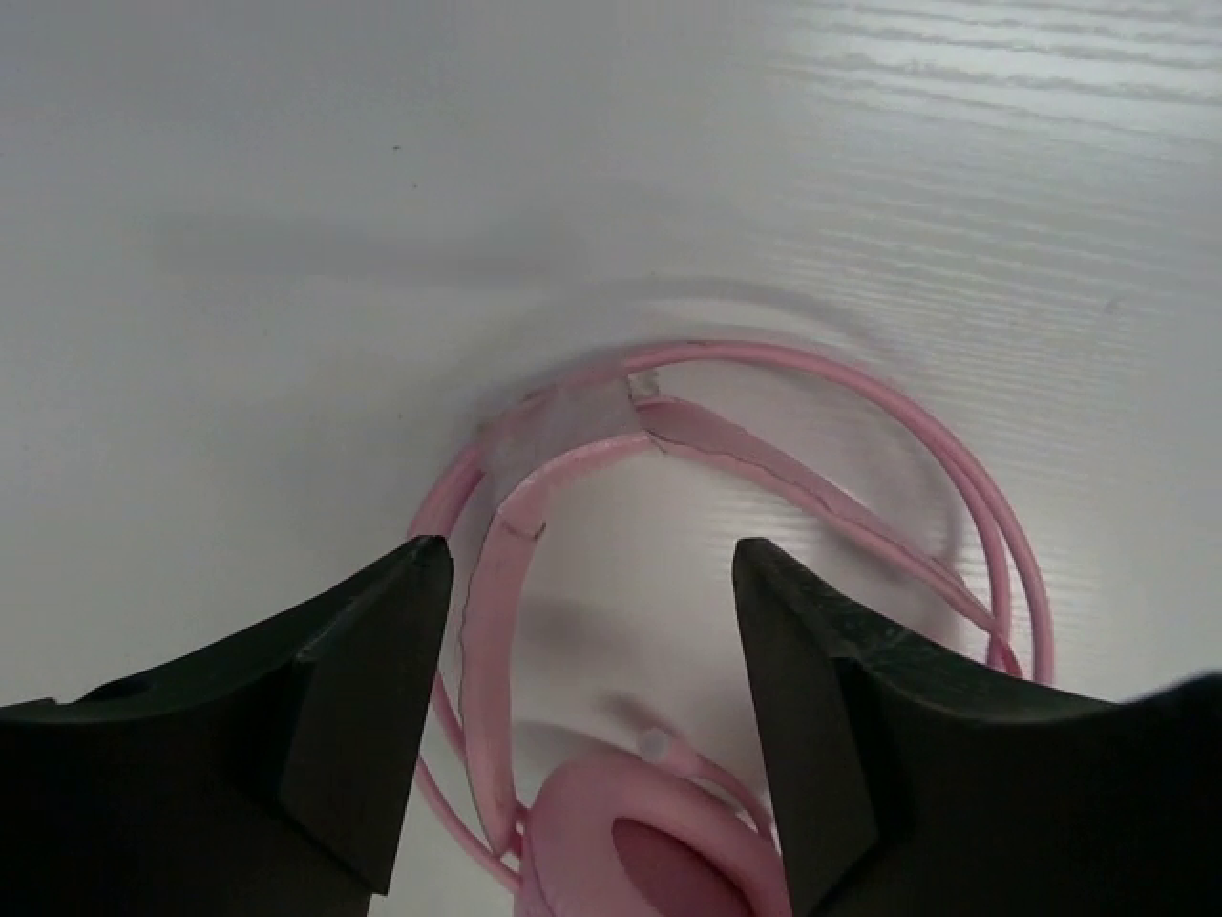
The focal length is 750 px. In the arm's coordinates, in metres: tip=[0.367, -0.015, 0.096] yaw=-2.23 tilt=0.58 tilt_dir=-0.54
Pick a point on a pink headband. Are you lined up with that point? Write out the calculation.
Pink headband: pixel (673, 425)
Spot straight below the gripper: (606, 480)
Error right in the image ≈ 0.017 m
Error up in the image ≈ 0.009 m
Image right, in the arm's axes = (cos(yaw), sin(yaw)) = (cos(-2.23), sin(-2.23)) = (-0.612, -0.790)
Image up, in the arm's axes = (-sin(yaw), cos(yaw)) = (0.790, -0.612)
Move = error right × image right + error up × image up = 0.017 × (-0.612, -0.790) + 0.009 × (0.790, -0.612) = (-0.003, -0.019) m
Goal = tip + move = (0.367, -0.015) + (-0.003, -0.019) = (0.364, -0.034) m
Length of the move = √((-0.003)² + (-0.019)²) = 0.019 m
Lined up (within 0.02 m)? 0.019 < 0.02, so yes
